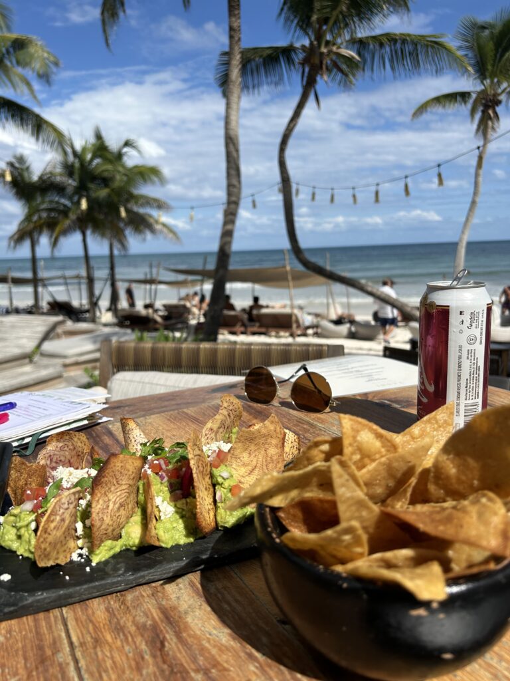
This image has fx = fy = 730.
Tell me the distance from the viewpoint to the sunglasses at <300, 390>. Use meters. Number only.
0.855
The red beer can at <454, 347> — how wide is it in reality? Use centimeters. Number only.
6.3
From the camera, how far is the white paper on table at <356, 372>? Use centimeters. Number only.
108.2
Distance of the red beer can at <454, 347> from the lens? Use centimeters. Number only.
65.9
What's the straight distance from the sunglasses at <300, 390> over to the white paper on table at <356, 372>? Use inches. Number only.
9.7
